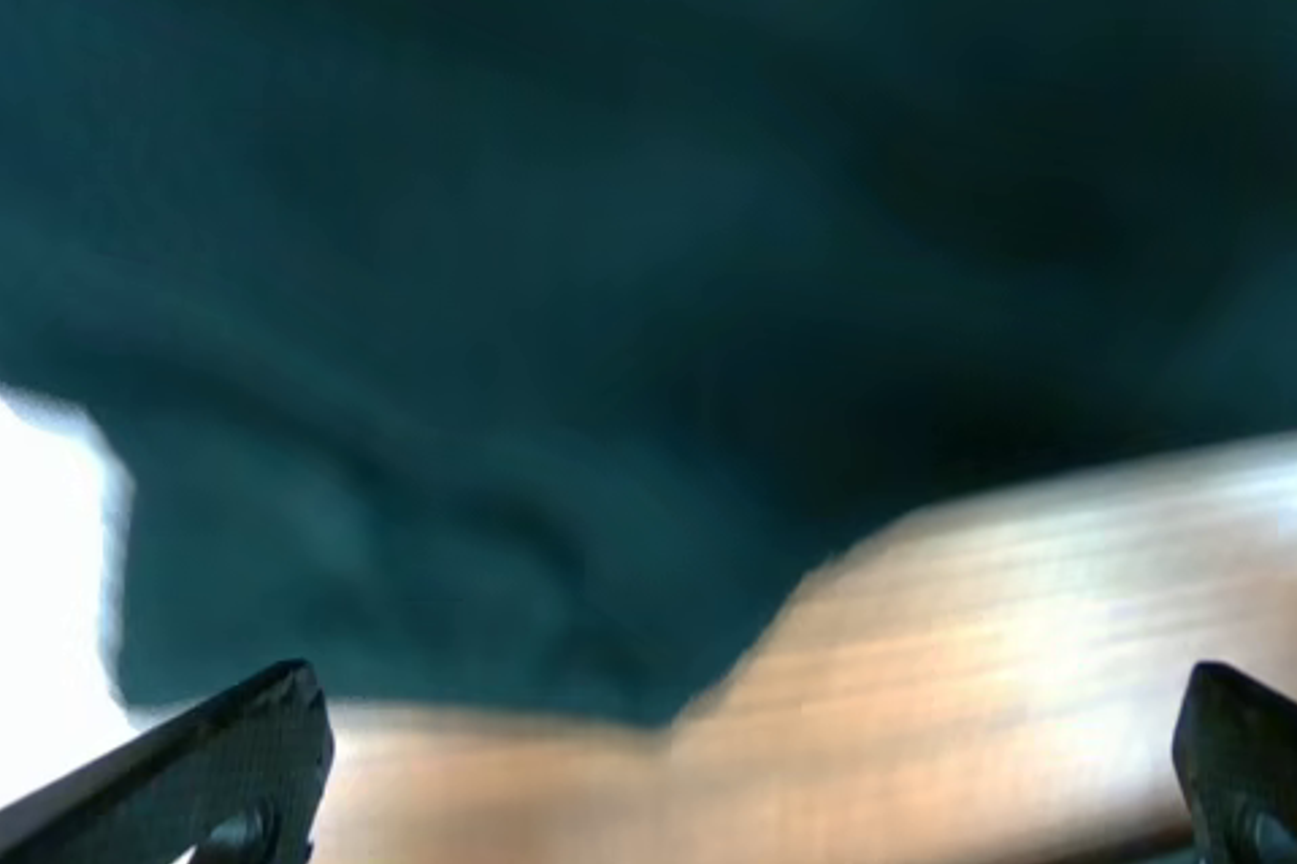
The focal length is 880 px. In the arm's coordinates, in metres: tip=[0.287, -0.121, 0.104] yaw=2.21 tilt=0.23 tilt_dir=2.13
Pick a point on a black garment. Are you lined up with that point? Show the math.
Black garment: pixel (575, 245)
Going straight down, the gripper lands at: (636, 310)
Offset right in the image ≈ -0.012 m
Offset up in the image ≈ 0.016 m
Image right, in the arm's axes = (cos(yaw), sin(yaw)) = (cos(2.21), sin(2.21)) = (-0.597, 0.803)
Image up, in the arm's axes = (-sin(yaw), cos(yaw)) = (-0.803, -0.597)
Move = offset right · image right + offset up · image up = -0.012 · (-0.597, 0.803) + 0.016 · (-0.803, -0.597) = (-0.006, -0.019) m
Goal = tip + move = (0.287, -0.121) + (-0.006, -0.019) = (0.281, -0.140) m
Distance to move = √((-0.006)² + (-0.019)²) = 0.01992 m
Lined up (within 0.02 m)? 0.01992 < 0.02, so yes
